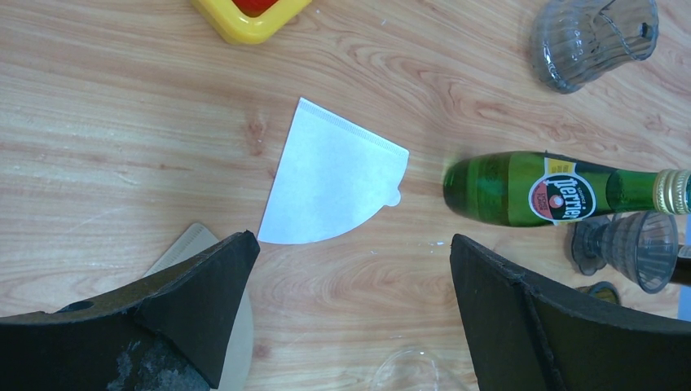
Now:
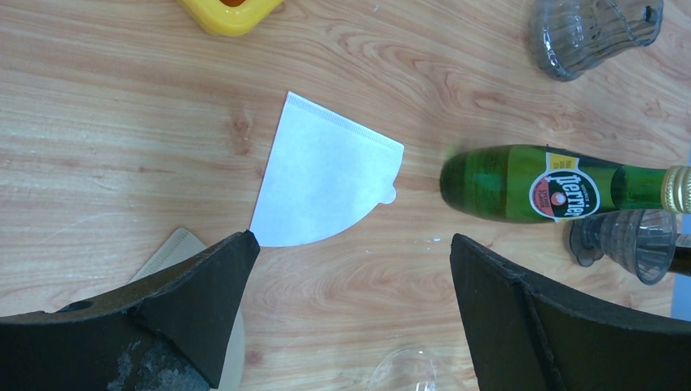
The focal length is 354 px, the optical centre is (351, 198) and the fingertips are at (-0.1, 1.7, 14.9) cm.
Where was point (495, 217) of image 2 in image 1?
[497, 221]
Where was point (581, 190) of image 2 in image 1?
[577, 193]
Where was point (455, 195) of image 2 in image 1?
[458, 200]
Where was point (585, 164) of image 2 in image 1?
[582, 169]
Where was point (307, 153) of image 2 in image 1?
[317, 156]
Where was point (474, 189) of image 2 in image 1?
[476, 194]
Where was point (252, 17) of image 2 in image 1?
[269, 27]
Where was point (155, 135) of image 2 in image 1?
[176, 135]
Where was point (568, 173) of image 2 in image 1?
[565, 177]
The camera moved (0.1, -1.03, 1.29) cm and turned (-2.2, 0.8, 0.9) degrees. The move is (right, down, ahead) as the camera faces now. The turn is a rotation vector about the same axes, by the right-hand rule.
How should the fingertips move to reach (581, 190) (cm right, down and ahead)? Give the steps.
In image 1: (577, 193)
Lens distortion: small
Without the rotation = (577, 193) rotated by (2.2, -0.8, -0.9) degrees = (570, 176)
Shift in y = 176 − 190 = -14 px
Pixels from centre = 176 − 198 = -22 px
Depth = (focal length × move down − pixels from centre × move ahead) / shift = (354 × (-1.03) − (-22) × 1.29) / (-14) = (-364.62 − (-28.38)) / (-14) = -336.24 / (-14) = 24.0 cm
Right of the camera ≈ 15.7 cm
Down from the camera ≈ -0.6 cm
From the fingertips = (right, down, depth) − fingertips = (15.7, -0.6, 24.0) − (-0.1, 1.7, 14.9) = (15.8, -2.3, 9.1) cm
Between the fingers? no
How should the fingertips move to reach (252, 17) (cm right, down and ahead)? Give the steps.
In image 1: (269, 27)
Lens distortion: small
Without the rotation = (269, 27) rotated by (2.2, -0.8, -0.9) degrees = (259, 11)
Shift in x = 259 − 252 = 7 px, too small to triangulate
Depth ≈ 19.3 cm
Right of the camera ≈ -5.5 cm
Down from the camera ≈ -10.0 cm
From the fingertips = (right, down, depth) − fingertips = (-5.5, -10.0, 19.3) − (-0.1, 1.7, 14.9) = (-5.4, -11.7, 4.4) cm
Between the fingers? no
